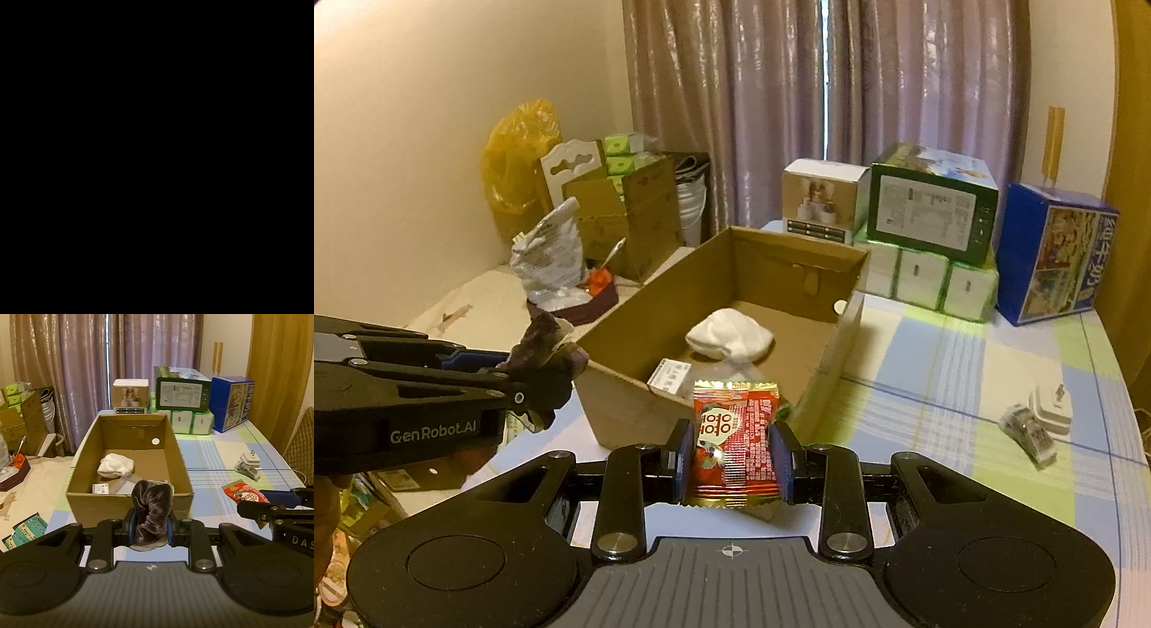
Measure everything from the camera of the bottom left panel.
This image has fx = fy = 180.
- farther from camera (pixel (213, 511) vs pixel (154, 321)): Pixel (154, 321).
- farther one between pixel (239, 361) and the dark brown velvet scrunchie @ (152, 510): Pixel (239, 361).
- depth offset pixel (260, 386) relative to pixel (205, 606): 768 millimeters.
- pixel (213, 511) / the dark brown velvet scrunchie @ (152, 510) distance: 335 millimeters.
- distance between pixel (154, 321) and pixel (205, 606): 1697 millimeters.
